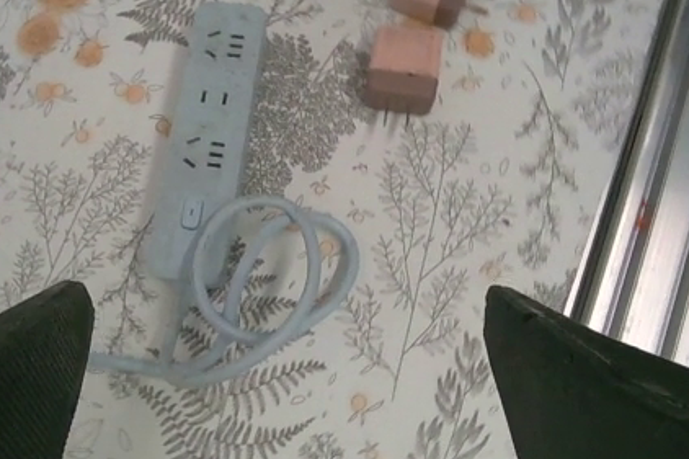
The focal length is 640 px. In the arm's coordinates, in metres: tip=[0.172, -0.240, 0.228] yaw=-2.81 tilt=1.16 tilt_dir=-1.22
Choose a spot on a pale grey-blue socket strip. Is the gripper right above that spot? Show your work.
Pale grey-blue socket strip: pixel (206, 134)
Where the gripper would land: (314, 361)
Gap right in the picture ≈ -0.059 m
Gap up in the picture ≈ 0.126 m
Picture right, in the arm's axes = (cos(yaw), sin(yaw)) = (cos(-2.81), sin(-2.81)) = (-0.946, -0.326)
Picture up, in the arm's axes = (-sin(yaw), cos(yaw)) = (0.326, -0.946)
Move = gap right × picture right + gap up × picture up = -0.059 × (-0.946, -0.326) + 0.126 × (0.326, -0.946) = (0.097, -0.100) m
Goal = tip + move = (0.172, -0.240) + (0.097, -0.100) = (0.269, -0.340) m
Length of the move = √(0.097² + (-0.100)²) = 0.139 m
Lined up (within 0.02 m)? 0.139 ≥ 0.02, so no
